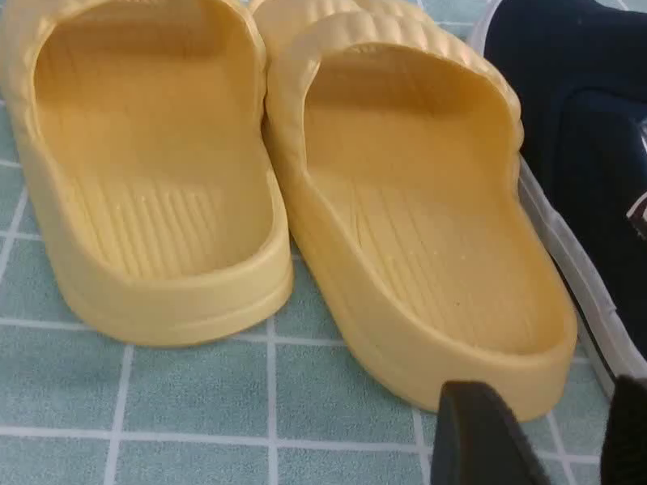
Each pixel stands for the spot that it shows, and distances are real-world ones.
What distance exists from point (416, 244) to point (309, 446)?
0.089m

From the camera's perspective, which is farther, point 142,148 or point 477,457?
point 142,148

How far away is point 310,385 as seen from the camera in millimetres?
234

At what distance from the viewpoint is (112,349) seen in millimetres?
229

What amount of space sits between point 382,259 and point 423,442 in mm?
66

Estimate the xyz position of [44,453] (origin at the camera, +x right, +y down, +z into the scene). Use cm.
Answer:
(-7.8, 5.9, 20.0)

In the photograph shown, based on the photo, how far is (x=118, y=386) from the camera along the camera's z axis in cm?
22.0

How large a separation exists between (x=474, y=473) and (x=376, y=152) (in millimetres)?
223

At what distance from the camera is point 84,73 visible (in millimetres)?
294

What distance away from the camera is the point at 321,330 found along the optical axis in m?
0.251

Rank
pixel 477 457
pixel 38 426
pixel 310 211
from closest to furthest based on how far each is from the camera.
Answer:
pixel 477 457, pixel 38 426, pixel 310 211

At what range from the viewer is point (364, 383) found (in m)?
0.239

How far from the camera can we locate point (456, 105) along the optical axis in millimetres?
305

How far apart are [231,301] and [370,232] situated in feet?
0.222

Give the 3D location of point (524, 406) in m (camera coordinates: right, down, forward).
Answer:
(0.062, 0.051, 0.232)

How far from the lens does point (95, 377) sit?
0.220 m

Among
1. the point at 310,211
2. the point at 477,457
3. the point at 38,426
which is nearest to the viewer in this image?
the point at 477,457

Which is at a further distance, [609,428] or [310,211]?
[310,211]

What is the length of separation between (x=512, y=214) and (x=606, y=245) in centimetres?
3.5

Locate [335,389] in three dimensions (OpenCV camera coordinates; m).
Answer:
(0.004, 0.047, 0.235)

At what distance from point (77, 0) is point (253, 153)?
0.081 metres

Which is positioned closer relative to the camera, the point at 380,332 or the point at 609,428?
the point at 609,428

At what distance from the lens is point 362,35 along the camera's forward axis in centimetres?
26.3
